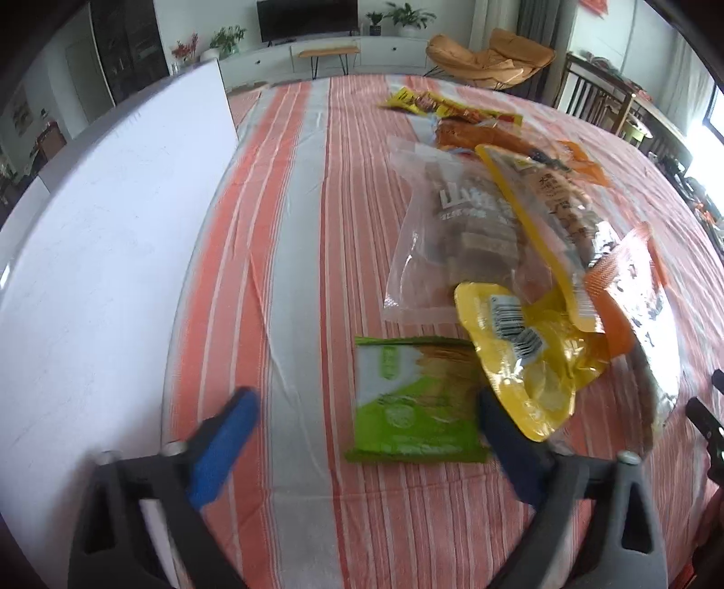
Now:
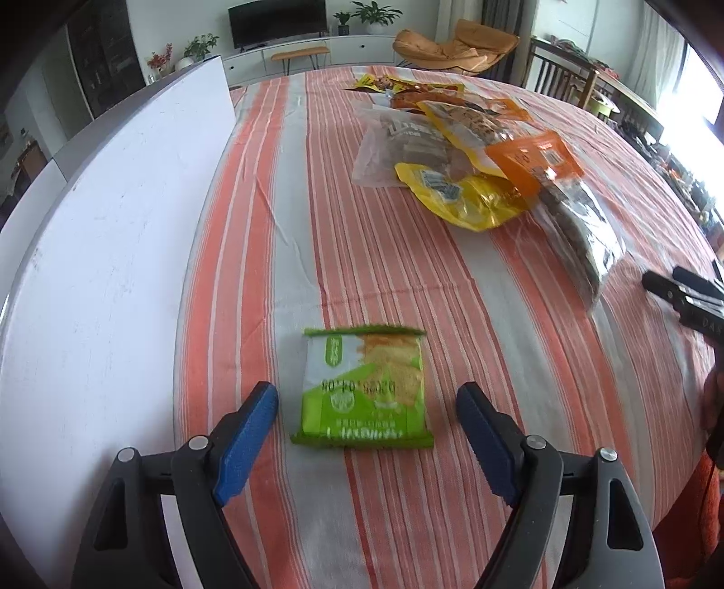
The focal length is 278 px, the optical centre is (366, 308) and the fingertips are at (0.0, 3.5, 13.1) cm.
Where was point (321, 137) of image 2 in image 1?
[342, 187]
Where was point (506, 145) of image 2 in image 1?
[607, 269]
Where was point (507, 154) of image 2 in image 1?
[608, 287]
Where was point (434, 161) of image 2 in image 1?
[504, 269]
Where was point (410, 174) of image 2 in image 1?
[475, 305]
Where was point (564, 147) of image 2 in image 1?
[652, 247]
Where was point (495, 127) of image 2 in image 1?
[587, 217]
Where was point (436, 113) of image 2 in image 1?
[502, 170]
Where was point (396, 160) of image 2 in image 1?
[448, 254]
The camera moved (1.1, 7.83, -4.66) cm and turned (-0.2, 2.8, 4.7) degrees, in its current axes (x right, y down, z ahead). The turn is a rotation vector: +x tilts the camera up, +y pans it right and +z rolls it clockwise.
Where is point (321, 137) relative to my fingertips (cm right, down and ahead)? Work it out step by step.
In image 1: (342, 187)
Lens distortion: too large to triangulate
Depth ~ 22.0 cm
Right of the camera ~ -4.2 cm
Down from the camera ~ -15.8 cm
Offset = (right, down, depth) - fingertips = (-4.2, -15.8, 22.0) - (0.0, 3.5, 13.1) = (-4.2, -19.3, 8.9) cm
Between the fingers? no
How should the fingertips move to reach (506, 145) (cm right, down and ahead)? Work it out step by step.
In image 1: (607, 269)
Lens distortion: too large to triangulate
Depth ~ 13.9 cm
Right of the camera ~ 9.0 cm
Down from the camera ~ -10.4 cm
Offset = (right, down, depth) - fingertips = (9.0, -10.4, 13.9) - (0.0, 3.5, 13.1) = (9.0, -13.9, 0.8) cm
Between the fingers? no
